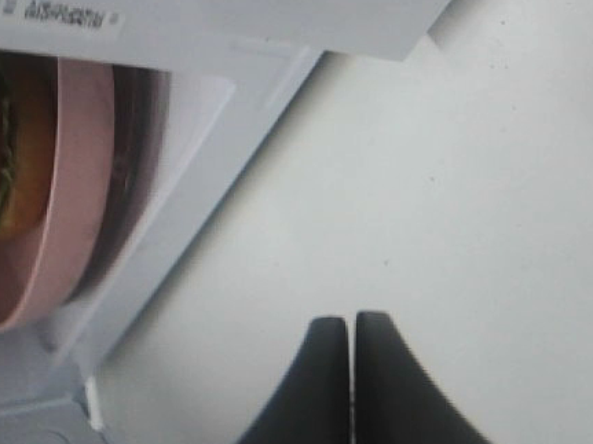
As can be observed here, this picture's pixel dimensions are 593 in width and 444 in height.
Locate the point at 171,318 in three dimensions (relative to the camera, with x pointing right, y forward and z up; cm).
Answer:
(-6.9, 39.1, -5.3)

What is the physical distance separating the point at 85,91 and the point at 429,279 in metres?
0.16

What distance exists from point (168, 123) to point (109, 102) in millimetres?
28

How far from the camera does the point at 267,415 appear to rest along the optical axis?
8.7 cm

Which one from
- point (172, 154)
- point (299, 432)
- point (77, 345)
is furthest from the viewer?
point (77, 345)

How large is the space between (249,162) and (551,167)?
15.9 cm

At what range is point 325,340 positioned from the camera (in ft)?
0.35

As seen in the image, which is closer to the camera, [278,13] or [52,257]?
[278,13]

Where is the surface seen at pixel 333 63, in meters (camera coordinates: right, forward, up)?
(0.015, 0.279, 0.065)

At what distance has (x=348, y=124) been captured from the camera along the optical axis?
0.27 m

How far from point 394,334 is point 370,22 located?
0.12 meters

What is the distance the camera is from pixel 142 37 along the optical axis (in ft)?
0.58

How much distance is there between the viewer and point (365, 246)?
0.27 meters

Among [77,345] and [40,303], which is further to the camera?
[77,345]

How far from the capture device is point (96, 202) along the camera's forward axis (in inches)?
12.11

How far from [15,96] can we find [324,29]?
215 mm

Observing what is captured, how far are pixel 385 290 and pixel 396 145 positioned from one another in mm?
55

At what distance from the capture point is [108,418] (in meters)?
0.45

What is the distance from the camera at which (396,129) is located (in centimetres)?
25.2

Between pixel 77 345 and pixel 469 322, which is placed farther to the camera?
pixel 77 345

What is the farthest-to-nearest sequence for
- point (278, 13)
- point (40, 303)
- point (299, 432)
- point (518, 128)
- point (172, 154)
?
1. point (40, 303)
2. point (172, 154)
3. point (518, 128)
4. point (278, 13)
5. point (299, 432)

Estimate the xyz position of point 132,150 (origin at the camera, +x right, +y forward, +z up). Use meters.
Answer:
(-0.074, 0.317, 0.033)

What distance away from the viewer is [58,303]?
1.143 ft
